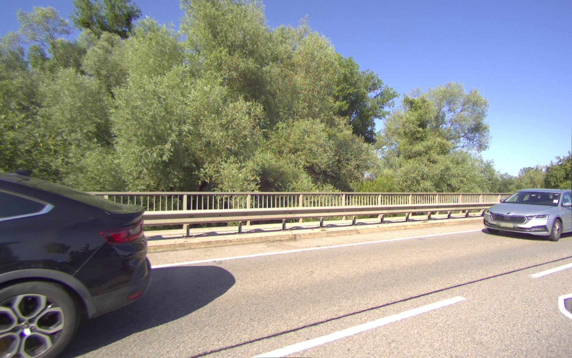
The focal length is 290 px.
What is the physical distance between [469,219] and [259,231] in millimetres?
9373

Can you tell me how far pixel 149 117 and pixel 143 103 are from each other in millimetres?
708

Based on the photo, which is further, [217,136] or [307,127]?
[307,127]

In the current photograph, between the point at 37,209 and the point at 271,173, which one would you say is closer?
the point at 37,209

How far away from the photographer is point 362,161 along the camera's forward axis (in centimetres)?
2405

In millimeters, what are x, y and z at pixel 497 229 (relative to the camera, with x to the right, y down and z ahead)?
(6772, 1497, 9515)

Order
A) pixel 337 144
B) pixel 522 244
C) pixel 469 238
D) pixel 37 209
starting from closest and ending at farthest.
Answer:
pixel 37 209 < pixel 522 244 < pixel 469 238 < pixel 337 144

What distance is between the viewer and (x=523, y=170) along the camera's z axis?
40.5m

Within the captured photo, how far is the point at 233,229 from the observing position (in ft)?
27.1

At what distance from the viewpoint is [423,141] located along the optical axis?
27.9 m

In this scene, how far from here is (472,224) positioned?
11695mm

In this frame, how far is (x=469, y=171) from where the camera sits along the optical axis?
26.7 meters

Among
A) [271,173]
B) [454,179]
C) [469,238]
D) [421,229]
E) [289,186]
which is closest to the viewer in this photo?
[469,238]

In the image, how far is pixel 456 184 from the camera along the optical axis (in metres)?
26.6

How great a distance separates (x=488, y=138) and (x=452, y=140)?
3567mm

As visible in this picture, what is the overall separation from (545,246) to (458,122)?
1082 inches

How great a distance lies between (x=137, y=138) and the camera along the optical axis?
10.3 meters

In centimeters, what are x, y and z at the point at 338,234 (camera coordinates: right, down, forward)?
(148, 151, 868)

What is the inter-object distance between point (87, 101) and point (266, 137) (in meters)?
10.1

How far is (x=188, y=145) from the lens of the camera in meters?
14.3

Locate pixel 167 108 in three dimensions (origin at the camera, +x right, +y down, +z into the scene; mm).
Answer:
(-5253, -3050, 12792)

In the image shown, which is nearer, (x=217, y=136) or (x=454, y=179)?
(x=217, y=136)

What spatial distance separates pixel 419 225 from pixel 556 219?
3.75m
